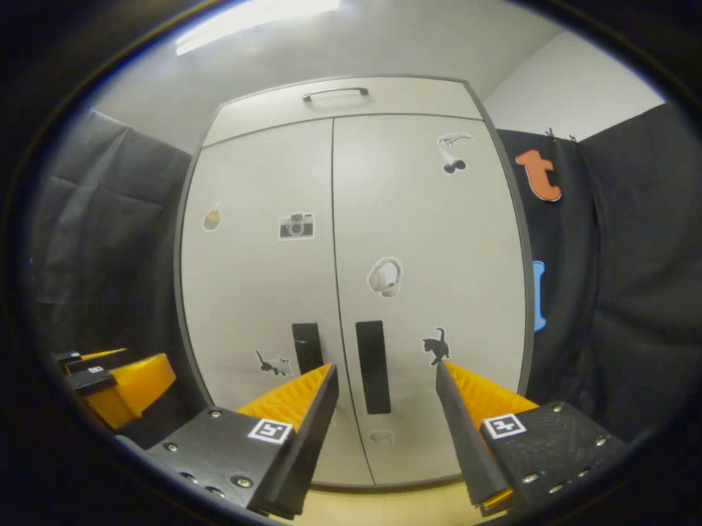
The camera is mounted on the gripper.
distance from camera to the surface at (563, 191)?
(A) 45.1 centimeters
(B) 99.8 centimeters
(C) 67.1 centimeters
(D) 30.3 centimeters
C
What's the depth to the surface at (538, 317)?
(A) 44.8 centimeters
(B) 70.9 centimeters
B
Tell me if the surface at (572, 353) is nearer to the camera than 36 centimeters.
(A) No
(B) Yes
A
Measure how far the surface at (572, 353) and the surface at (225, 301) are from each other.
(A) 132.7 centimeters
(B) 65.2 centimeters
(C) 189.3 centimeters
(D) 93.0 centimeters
A
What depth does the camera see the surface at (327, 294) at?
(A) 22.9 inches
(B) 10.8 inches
B
